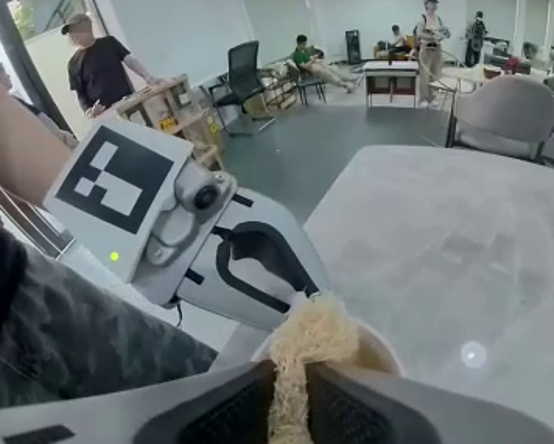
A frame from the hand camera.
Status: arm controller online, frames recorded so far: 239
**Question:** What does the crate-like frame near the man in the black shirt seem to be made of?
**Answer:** It seems to be made of wood.

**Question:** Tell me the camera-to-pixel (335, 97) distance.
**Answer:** approximately 2.96 m

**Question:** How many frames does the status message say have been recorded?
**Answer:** It says 239 frames have been recorded.

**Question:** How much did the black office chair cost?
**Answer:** I can't tell the chair's price from the photo.

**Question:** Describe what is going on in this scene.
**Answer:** A gripper in the foreground is holding a pale, stringy bundle over a round container, with another gripper-like device carrying a black and white marker beside it. Behind them is a room with a grey floor, tables and chairs. Several people are standing or sitting around the room.

